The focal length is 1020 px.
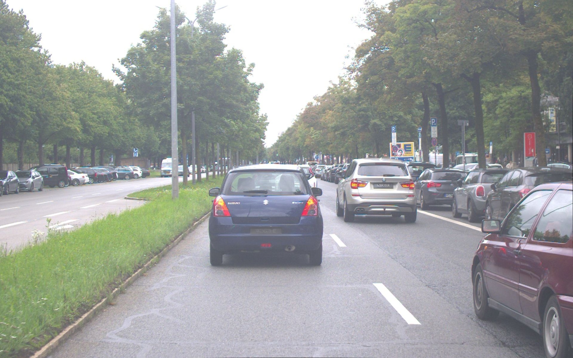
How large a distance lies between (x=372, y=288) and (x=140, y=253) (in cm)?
330

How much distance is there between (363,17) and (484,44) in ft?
66.3

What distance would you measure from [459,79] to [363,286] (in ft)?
90.8

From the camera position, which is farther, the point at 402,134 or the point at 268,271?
the point at 402,134

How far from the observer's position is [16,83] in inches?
2437

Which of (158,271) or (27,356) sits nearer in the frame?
(27,356)

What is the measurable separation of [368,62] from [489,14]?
2461 cm

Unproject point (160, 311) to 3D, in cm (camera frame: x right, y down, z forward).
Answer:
(-128, 139, 1054)

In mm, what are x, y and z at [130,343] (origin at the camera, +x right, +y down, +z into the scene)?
(-1289, 1398, 8558)

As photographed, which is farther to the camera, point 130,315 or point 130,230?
point 130,230

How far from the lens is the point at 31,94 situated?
6297 centimetres

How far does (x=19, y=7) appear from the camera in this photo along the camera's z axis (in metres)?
70.8

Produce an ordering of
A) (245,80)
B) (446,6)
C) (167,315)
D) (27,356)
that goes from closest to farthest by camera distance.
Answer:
(27,356), (167,315), (446,6), (245,80)

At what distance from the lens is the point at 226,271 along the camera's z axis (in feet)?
46.8

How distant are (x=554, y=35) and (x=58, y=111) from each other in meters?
47.6

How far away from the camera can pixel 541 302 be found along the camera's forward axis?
310 inches

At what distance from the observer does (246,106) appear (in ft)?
175

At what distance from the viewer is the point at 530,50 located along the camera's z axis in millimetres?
30826

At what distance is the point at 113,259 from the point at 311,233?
311 cm

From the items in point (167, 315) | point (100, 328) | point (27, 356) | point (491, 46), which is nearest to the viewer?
point (27, 356)

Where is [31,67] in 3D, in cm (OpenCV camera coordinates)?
(-1571, -668, 6359)

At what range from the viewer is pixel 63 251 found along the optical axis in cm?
1242

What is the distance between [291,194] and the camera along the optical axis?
1419 centimetres
